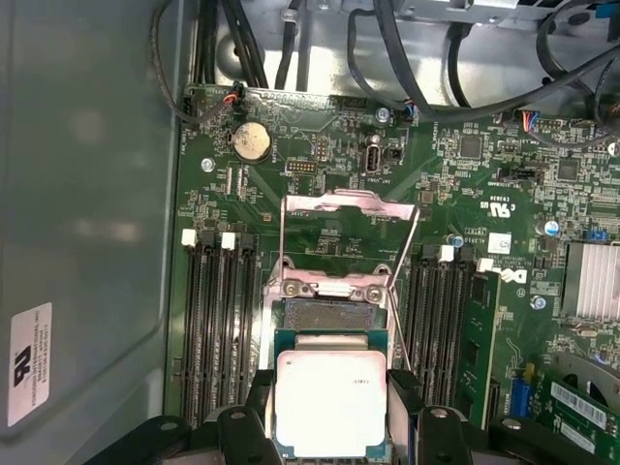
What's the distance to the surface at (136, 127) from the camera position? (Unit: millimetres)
164 millimetres

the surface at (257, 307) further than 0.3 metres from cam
no

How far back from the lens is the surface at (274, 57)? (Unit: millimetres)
230 millimetres

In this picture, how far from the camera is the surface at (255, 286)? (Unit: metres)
0.218 metres

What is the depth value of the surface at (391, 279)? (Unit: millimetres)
209 millimetres

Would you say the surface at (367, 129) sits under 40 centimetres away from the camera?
yes

